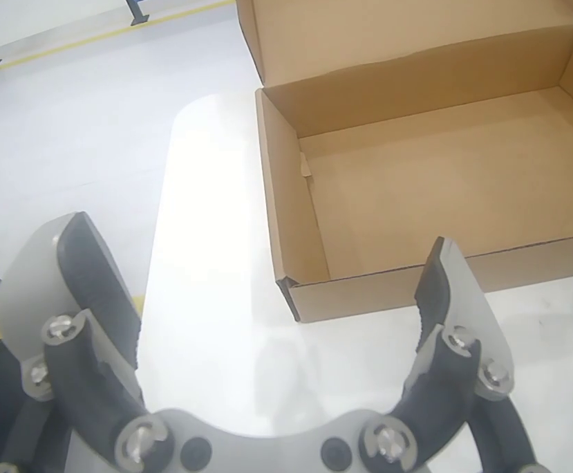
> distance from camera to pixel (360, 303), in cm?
I'd say 22.9 centimetres.
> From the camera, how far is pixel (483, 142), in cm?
32.0 centimetres or so.
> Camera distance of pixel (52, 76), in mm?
It's roughly 2306 millimetres from the lens.
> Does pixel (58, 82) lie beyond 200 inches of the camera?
No
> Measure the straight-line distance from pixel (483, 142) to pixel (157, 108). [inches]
The distance is about 72.4 inches.
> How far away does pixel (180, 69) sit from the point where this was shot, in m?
It's 2.021 metres away.
